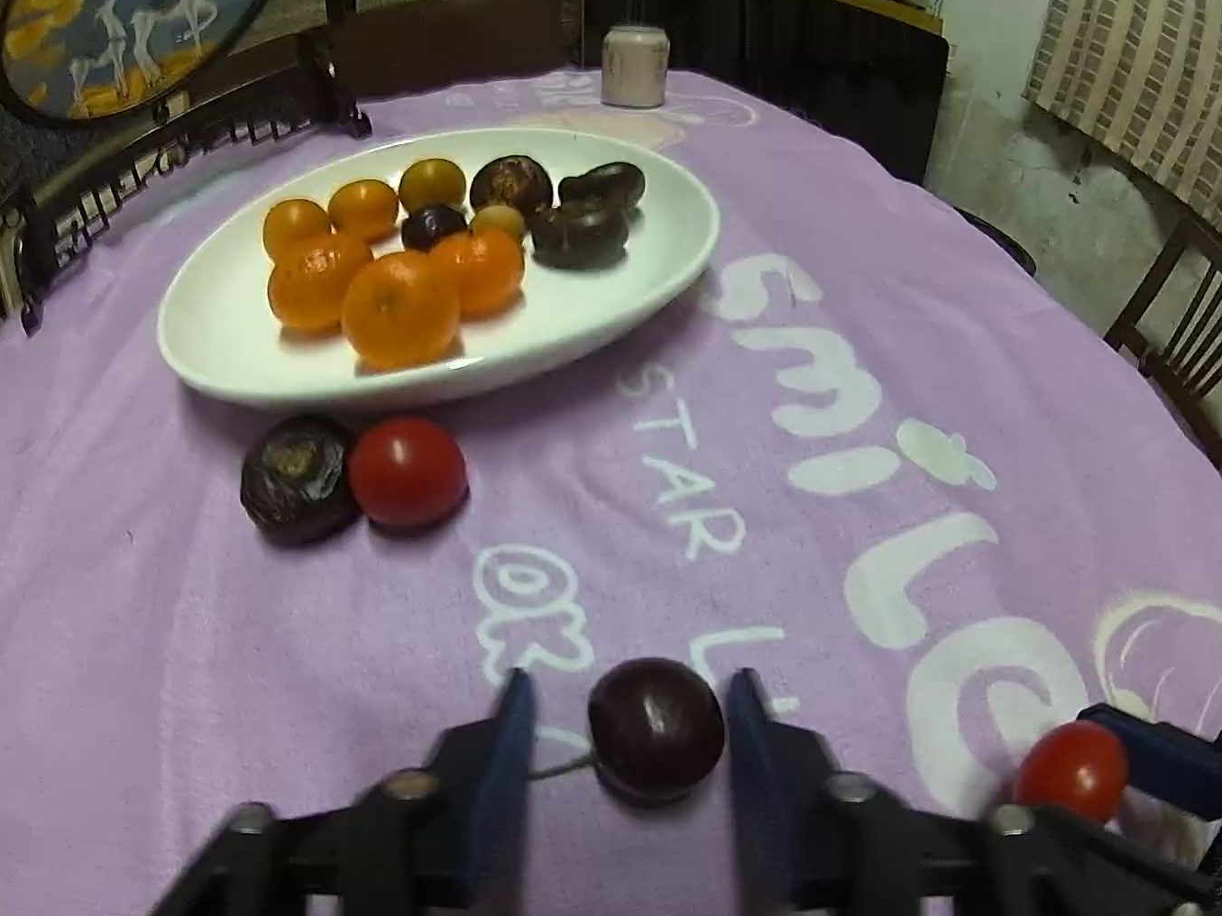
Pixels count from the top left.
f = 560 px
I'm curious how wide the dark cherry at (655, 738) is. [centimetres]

~2.7 cm.

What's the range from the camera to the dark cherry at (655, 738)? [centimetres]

~10.3 cm.

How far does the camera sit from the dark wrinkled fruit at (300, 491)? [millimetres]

~135 mm.

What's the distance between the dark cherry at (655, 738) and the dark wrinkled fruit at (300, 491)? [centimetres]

~11.4 cm.

